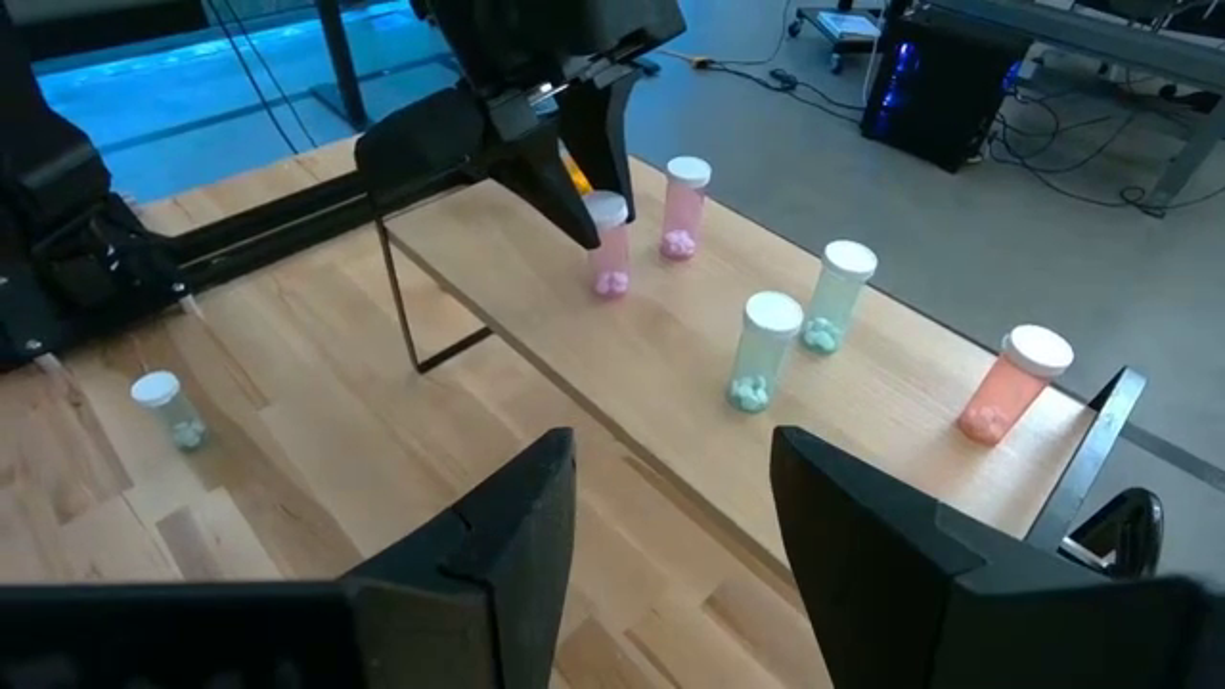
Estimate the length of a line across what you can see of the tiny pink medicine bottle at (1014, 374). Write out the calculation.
Actual span: about 6.5 cm
Opposite edges: (963, 432), (1053, 333)
Apparent span = sqrt((1053 - 963)^2 + (432 - 333)^2) = 134 px
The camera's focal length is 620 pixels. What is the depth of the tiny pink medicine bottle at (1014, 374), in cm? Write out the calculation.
Depth = focal length * actual span / apparent span = 620 * 6.5 / 134 = 30.1 cm
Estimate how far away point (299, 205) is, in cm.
66.2
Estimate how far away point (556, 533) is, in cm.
8.5
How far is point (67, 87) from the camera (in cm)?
273.9
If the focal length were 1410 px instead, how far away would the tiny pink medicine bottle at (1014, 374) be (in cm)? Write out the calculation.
Depth = focal length * actual span / apparent span = 1410 * 6.5 / 134 = 68.4 cm
